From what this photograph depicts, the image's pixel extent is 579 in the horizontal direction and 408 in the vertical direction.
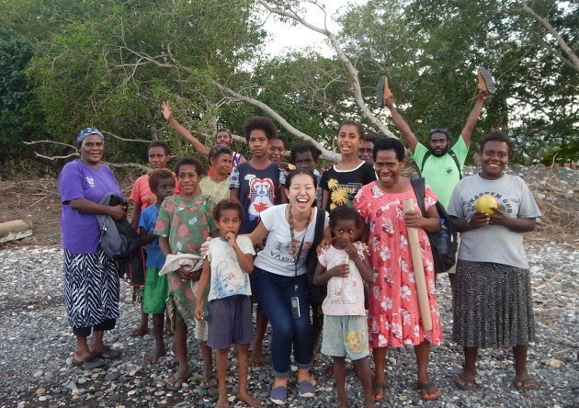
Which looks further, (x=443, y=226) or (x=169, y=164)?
(x=169, y=164)

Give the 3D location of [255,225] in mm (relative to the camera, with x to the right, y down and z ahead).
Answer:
(-282, 181, 4039)

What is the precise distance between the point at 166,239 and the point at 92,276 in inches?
34.9

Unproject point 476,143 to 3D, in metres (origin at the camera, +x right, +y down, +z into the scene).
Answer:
(6.57, -2.11, 16.89)

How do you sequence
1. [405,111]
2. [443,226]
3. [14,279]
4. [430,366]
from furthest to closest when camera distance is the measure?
[405,111] > [14,279] > [430,366] > [443,226]

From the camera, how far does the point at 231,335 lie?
11.3 ft

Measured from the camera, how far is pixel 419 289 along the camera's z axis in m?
3.32

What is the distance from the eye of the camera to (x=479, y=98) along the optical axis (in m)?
4.51

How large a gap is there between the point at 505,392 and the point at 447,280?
3.61 meters

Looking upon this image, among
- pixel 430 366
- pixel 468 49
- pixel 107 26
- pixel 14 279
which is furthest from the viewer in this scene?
pixel 468 49

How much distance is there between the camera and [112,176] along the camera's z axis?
4523 millimetres

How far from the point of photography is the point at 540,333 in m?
4.78

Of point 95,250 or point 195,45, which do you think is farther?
point 195,45

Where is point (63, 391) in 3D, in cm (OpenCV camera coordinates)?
(-181, 150, 386)

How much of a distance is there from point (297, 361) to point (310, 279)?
65 centimetres

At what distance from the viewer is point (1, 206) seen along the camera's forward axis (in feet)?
43.2

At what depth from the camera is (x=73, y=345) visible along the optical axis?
15.6 feet

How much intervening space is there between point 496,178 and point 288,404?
2.23 m

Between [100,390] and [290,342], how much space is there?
63.6 inches

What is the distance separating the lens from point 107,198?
4145mm

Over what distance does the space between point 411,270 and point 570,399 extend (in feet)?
4.99

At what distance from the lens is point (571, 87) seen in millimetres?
13875

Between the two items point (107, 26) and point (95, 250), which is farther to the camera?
point (107, 26)
